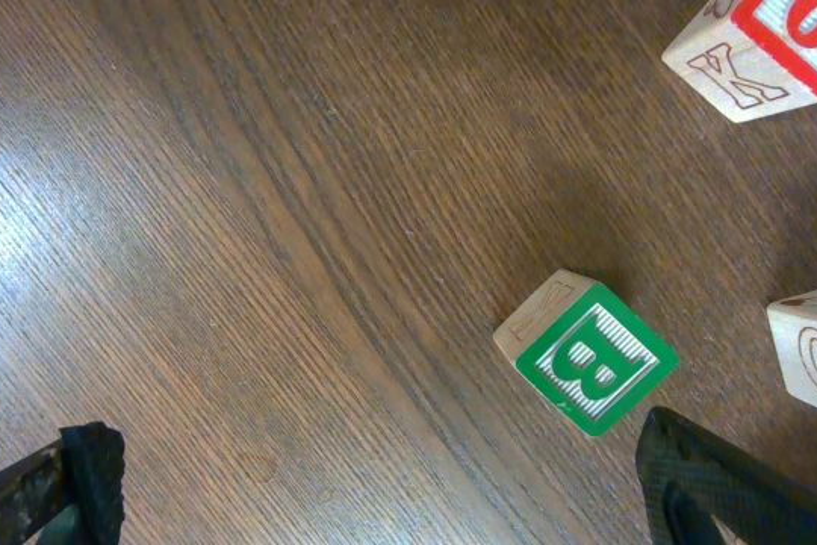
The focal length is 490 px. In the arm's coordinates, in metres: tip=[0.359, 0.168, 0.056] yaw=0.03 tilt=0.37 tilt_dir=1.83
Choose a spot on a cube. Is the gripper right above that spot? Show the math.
Cube: pixel (807, 317)
Going straight down, the gripper lands at: (380, 358)
Error right in the image ~ 0.117 m
Error up in the image ~ 0.021 m
Image right, in the arm's axes = (cos(yaw), sin(yaw)) = (cos(0.03), sin(0.03)) = (1.000, 0.030)
Image up, in the arm's axes = (-sin(yaw), cos(yaw)) = (-0.030, 1.000)
Move = error right * image right + error up * image up = 0.117 * (1.000, 0.030) + 0.021 * (-0.030, 1.000) = (0.116, 0.025) m
Goal = tip + move = (0.359, 0.168) + (0.116, 0.025) = (0.475, 0.193) m
Distance to move = sqrt(0.116**2 + 0.025**2) = 0.119 m
Lined up (within 0.02 m)? 0.119 >= 0.02, so no
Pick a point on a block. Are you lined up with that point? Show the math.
Block: pixel (760, 52)
Going straight down, the gripper lands at: (380, 358)
Error right in the image ~ 0.090 m
Error up in the image ~ 0.085 m
Image right, in the arm's axes = (cos(yaw), sin(yaw)) = (cos(0.03), sin(0.03)) = (1.000, 0.030)
Image up, in the arm's axes = (-sin(yaw), cos(yaw)) = (-0.030, 1.000)
Move = error right * image right + error up * image up = 0.090 * (1.000, 0.030) + 0.085 * (-0.030, 1.000) = (0.087, 0.088) m
Goal = tip + move = (0.359, 0.168) + (0.087, 0.088) = (0.446, 0.256) m
Distance to move = sqrt(0.087**2 + 0.088**2) = 0.124 m
Lined up (within 0.02 m)? 0.124 >= 0.02, so no
